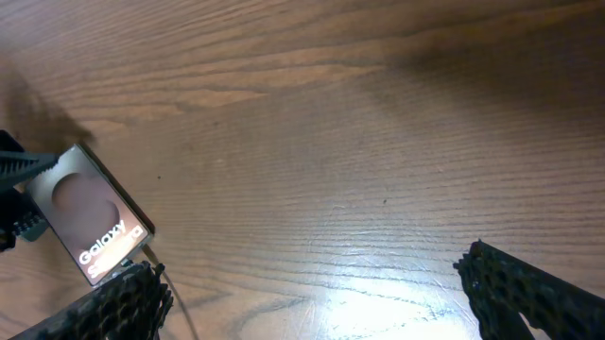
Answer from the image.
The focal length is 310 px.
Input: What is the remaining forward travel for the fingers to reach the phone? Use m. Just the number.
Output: 0.212
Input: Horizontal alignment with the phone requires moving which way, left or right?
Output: left
